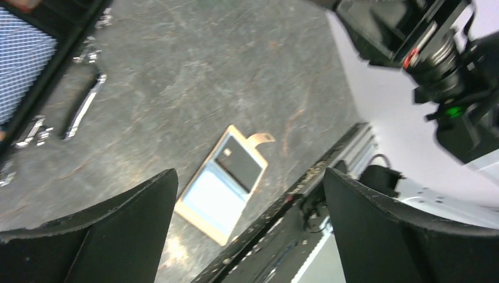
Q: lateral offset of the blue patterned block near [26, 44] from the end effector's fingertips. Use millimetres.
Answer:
left by 208 mm
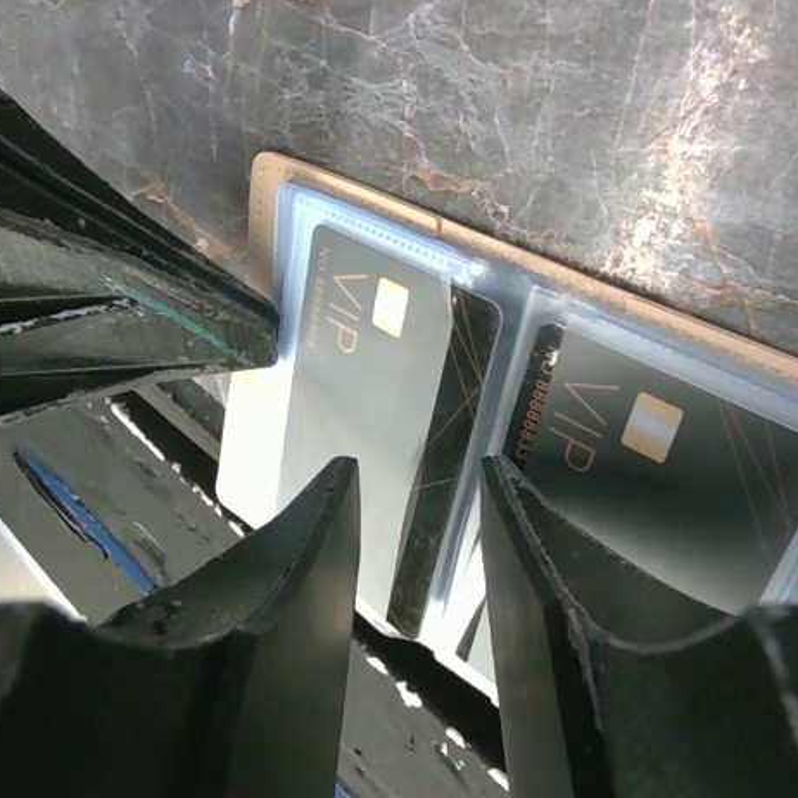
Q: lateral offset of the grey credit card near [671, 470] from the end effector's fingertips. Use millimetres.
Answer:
right by 44 mm
